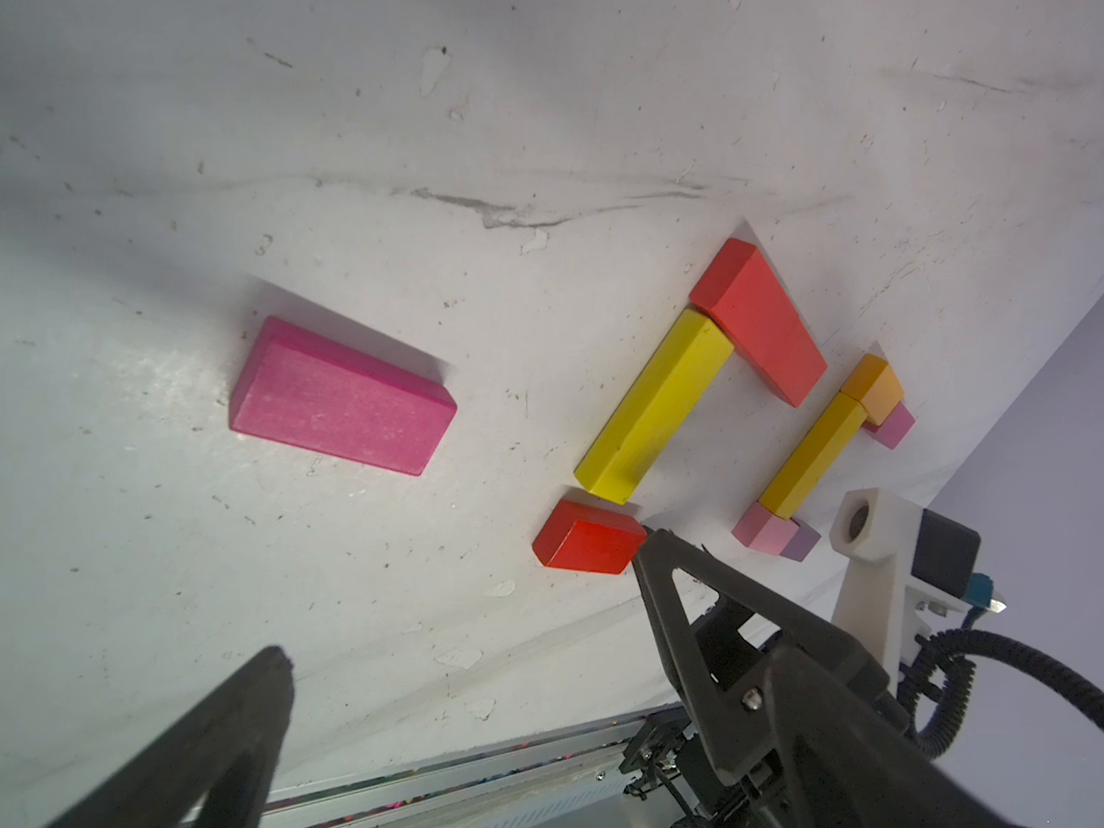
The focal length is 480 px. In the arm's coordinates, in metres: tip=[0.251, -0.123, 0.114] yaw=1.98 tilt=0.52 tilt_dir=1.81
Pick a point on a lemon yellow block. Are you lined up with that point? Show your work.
Lemon yellow block: at (671, 384)
Spot straight below the gripper: (409, 444)
Offset right in the picture ≈ 0.116 m
Offset up in the picture ≈ -0.011 m, ignoring height (the point only appears above the landing spot because of the viewpoint)
Picture right, in the arm's axes = (cos(yaw), sin(yaw)) = (cos(1.98), sin(1.98)) = (-0.398, 0.917)
Picture up, in the arm's axes = (-sin(yaw), cos(yaw)) = (-0.917, -0.398)
Move = offset right * picture right + offset up * picture up = 0.116 * (-0.398, 0.917) + (-0.011) * (-0.917, -0.398) = (-0.036, 0.111) m
Target = tip + move = (0.251, -0.123) + (-0.036, 0.111) = (0.215, -0.012) m
Distance to move = sqrt((-0.036)^2 + 0.111^2) = 0.117 m
Lined up (within 0.02 m)? 0.117 >= 0.02, so no
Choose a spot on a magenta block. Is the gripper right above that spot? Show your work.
Magenta block: at (316, 396)
Spot straight below the gripper: (409, 444)
Offset right in the picture ≈ -0.023 m
Offset up in the picture ≈ 0.024 m
Picture right, in the arm's axes = (cos(yaw), sin(yaw)) = (cos(1.98), sin(1.98)) = (-0.398, 0.917)
Picture up, in the arm's axes = (-sin(yaw), cos(yaw)) = (-0.917, -0.398)
Move = offset right * picture right + offset up * picture up = -0.023 * (-0.398, 0.917) + 0.024 * (-0.917, -0.398) = (-0.013, -0.031) m
Target = tip + move = (0.251, -0.123) + (-0.013, -0.031) = (0.238, -0.154) m
Distance to move = sqrt((-0.013)^2 + (-0.031)^2) = 0.034 m
Lined up (within 0.02 m)? 0.034 >= 0.02, so no
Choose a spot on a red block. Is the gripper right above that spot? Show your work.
Red block: at (737, 293)
Spot straight below the gripper: (409, 444)
Offset right in the picture ≈ 0.145 m
Offset up in the picture ≈ 0.023 m
Picture right, in the arm's axes = (cos(yaw), sin(yaw)) = (cos(1.98), sin(1.98)) = (-0.398, 0.917)
Picture up, in the arm's axes = (-sin(yaw), cos(yaw)) = (-0.917, -0.398)
Move = offset right * picture right + offset up * picture up = 0.145 * (-0.398, 0.917) + 0.023 * (-0.917, -0.398) = (-0.079, 0.124) m
Target = tip + move = (0.251, -0.123) + (-0.079, 0.124) = (0.172, 0.001) m
Distance to move = sqrt((-0.079)^2 + 0.124^2) = 0.147 m
Lined up (within 0.02 m)? 0.147 >= 0.02, so no
